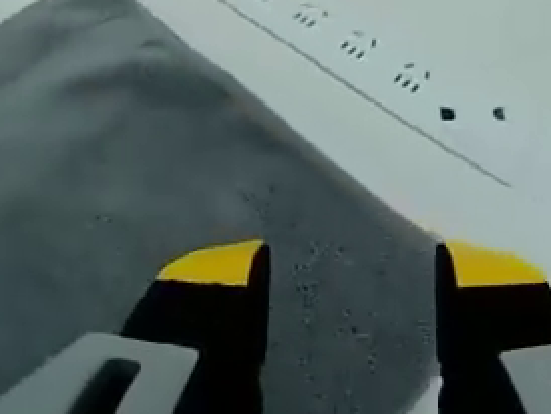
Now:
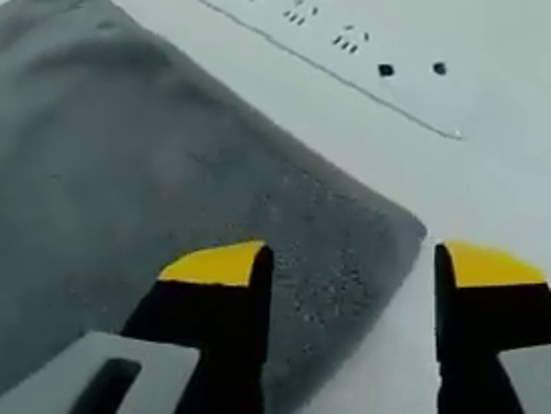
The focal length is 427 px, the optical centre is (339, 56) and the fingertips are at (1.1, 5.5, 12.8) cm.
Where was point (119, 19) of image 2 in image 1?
[163, 35]
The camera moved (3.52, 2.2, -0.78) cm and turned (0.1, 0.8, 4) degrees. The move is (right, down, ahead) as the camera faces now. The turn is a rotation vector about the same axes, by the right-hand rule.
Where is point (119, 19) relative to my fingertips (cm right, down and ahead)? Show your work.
In image 1: (163, 35)
Lens distortion: too large to triangulate
Estimated depth ≈ 27.6 cm
Right of the camera ≈ -15.7 cm
Down from the camera ≈ -2.7 cm
From the fingertips = (right, down, depth) - fingertips = (-15.7, -2.7, 27.6) - (1.1, 5.5, 12.8) = (-16.8, -8.2, 14.8) cm
Is that point where the fingertips would close? no
